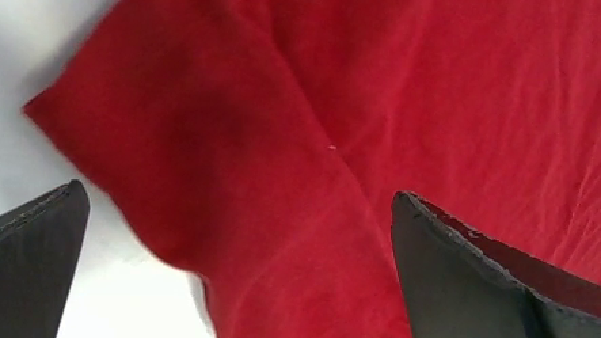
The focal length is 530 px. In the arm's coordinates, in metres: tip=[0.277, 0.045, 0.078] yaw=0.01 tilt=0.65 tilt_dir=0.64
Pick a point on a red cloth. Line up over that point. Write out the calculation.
Red cloth: pixel (464, 45)
Spot straight below the gripper: (153, 110)
Error right in the image ~ 0.169 m
Error up in the image ~ -0.005 m (measured in the arm's xy plane; from this camera angle, the point appears above the landing spot)
Image right, in the arm's axes = (cos(yaw), sin(yaw)) = (cos(0.01), sin(0.01)) = (1.000, 0.010)
Image up, in the arm's axes = (-sin(yaw), cos(yaw)) = (-0.010, 1.000)
Move = error right * image right + error up * image up = 0.169 * (1.000, 0.010) + (-0.005) * (-0.010, 1.000) = (0.169, -0.003) m
New position = tip + move = (0.277, 0.045) + (0.169, -0.003) = (0.446, 0.042) m
Distance to move = sqrt(0.169**2 + (-0.003)**2) = 0.169 m
Already lined up (within 0.02 m)? 0.169 >= 0.02, so no
